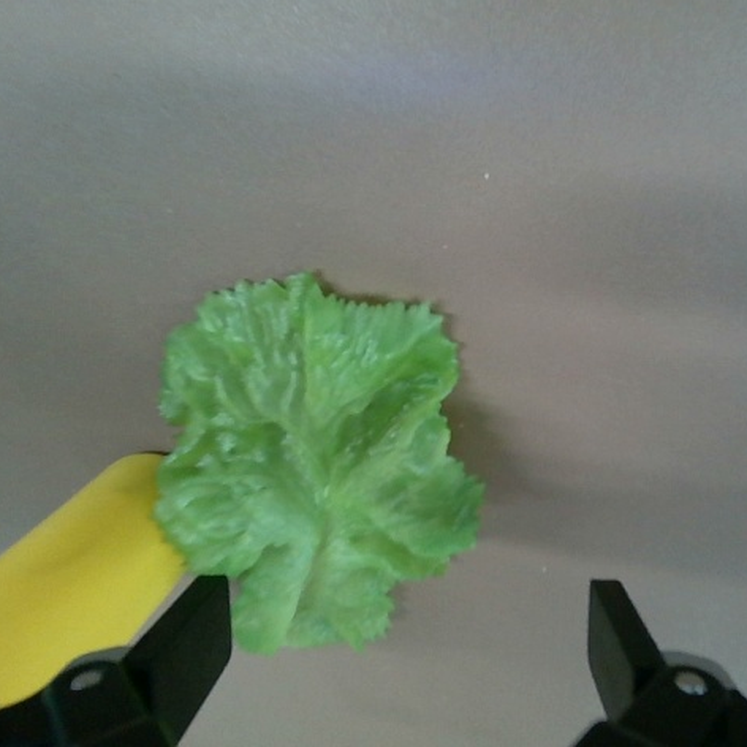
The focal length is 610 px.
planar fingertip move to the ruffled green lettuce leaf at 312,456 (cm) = 3.7 to the left, then 2.5 up
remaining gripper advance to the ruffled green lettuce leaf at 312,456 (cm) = 4.6
